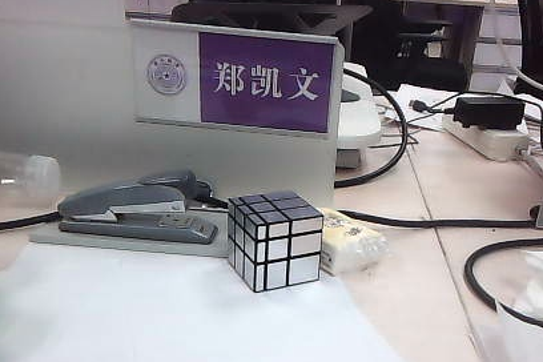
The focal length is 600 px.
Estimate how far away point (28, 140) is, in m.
0.601
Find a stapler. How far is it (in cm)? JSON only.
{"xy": [147, 208], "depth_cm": 52.7}
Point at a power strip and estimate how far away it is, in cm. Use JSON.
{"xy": [495, 144], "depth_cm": 80.3}
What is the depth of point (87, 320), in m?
0.422
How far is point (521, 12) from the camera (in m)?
1.855
